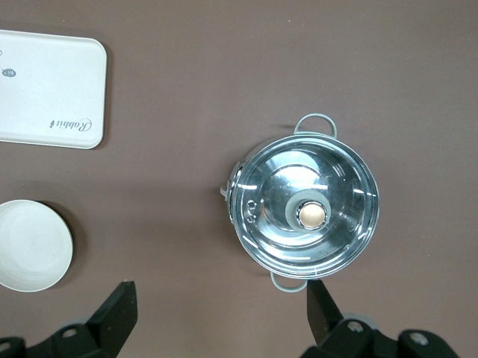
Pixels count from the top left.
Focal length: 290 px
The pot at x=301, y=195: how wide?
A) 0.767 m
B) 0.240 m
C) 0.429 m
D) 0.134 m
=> B
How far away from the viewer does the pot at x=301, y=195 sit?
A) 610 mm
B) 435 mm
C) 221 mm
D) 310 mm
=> B
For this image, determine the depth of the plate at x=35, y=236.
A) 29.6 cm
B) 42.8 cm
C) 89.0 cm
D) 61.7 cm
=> D
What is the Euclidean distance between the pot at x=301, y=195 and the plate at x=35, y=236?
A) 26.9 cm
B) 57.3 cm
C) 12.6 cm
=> B
